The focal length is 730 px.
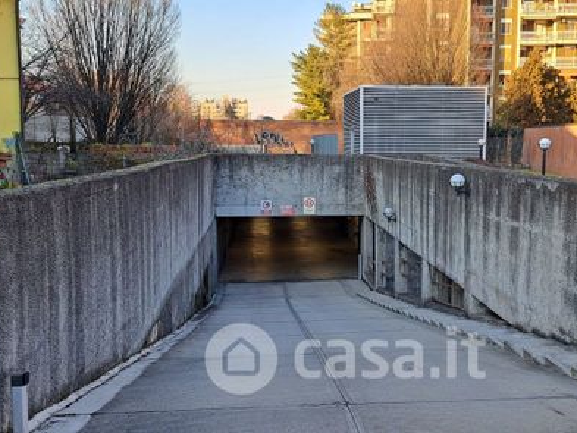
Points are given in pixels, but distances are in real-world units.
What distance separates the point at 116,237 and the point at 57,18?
2567cm

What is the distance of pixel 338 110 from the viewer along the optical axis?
6205 centimetres

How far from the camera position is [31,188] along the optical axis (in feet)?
21.6

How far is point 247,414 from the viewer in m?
6.64

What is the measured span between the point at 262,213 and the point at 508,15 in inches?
1473

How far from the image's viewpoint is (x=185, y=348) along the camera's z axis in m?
11.8

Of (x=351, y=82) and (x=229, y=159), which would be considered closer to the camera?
(x=229, y=159)

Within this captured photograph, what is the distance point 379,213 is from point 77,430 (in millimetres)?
20921

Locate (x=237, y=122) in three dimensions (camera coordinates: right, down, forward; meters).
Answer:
(-4.04, -7.45, 58.68)

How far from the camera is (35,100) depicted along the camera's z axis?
3978cm

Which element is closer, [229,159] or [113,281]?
[113,281]

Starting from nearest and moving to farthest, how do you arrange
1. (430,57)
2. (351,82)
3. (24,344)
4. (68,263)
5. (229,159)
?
(24,344)
(68,263)
(229,159)
(430,57)
(351,82)

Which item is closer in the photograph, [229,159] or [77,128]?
[229,159]

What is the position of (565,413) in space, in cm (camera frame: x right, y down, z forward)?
(249, 177, 641)

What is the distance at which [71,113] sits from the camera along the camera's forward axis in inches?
1299

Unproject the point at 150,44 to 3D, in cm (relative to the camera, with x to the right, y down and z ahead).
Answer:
(-621, -777, 3375)

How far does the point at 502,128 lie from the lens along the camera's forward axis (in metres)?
36.4

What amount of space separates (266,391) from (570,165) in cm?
1695

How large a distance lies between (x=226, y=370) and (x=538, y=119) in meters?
32.2

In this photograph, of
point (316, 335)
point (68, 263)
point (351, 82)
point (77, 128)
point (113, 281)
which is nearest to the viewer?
point (68, 263)

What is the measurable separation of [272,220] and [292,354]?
38.0 m

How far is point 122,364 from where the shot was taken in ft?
31.3

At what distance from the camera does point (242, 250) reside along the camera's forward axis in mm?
37954
